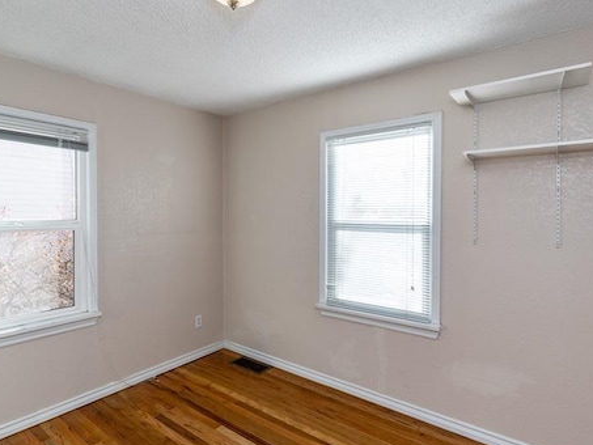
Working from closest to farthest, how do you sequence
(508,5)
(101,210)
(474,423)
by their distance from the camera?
(508,5) → (474,423) → (101,210)

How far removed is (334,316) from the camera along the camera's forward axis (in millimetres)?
2844

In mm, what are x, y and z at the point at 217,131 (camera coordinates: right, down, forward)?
(-803, -933, 3571)

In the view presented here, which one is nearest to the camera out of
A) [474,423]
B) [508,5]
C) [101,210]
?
[508,5]

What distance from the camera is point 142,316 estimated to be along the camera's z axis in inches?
118

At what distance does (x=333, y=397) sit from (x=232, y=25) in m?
2.62

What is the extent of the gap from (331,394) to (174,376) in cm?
136

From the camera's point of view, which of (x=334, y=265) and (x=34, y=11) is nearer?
(x=34, y=11)

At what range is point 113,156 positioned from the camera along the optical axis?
2760 millimetres

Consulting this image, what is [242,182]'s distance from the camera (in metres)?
3.47

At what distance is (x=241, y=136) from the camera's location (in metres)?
3.46

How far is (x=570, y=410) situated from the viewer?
1.93m

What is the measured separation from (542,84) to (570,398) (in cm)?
170

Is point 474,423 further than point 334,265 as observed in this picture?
No

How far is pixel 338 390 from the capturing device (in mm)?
2815

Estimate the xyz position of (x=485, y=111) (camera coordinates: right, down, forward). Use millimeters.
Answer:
(1163, -685, 2156)

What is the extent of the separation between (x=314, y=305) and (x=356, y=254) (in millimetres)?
580

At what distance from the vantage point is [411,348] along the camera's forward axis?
2.46m

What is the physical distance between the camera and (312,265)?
2.99 meters

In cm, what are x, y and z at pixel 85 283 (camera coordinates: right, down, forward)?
(-159, 46, 266)

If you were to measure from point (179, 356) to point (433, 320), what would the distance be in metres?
2.27

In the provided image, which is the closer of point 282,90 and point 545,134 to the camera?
point 545,134

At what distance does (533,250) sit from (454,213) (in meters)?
0.48
